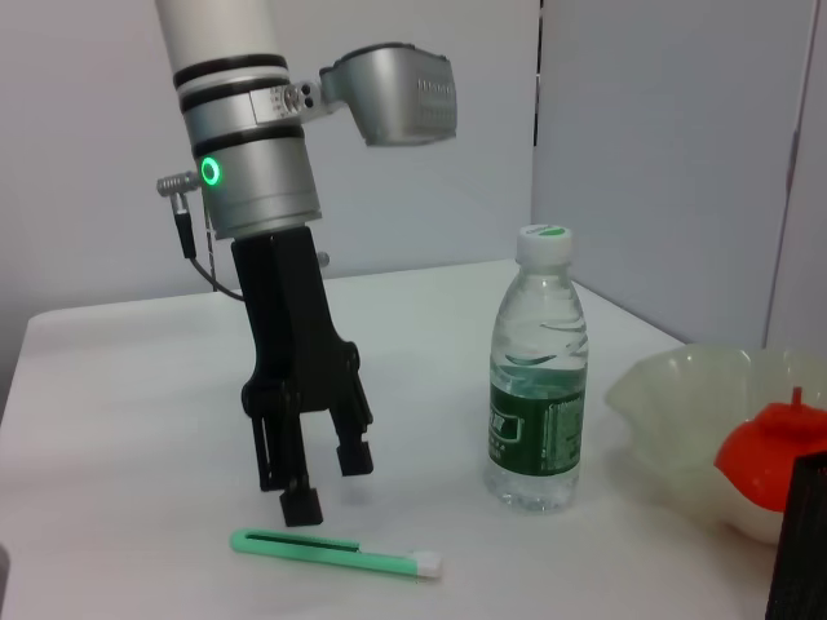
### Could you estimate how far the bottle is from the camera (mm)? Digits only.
468

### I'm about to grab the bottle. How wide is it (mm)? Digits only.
59

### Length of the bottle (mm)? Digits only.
181

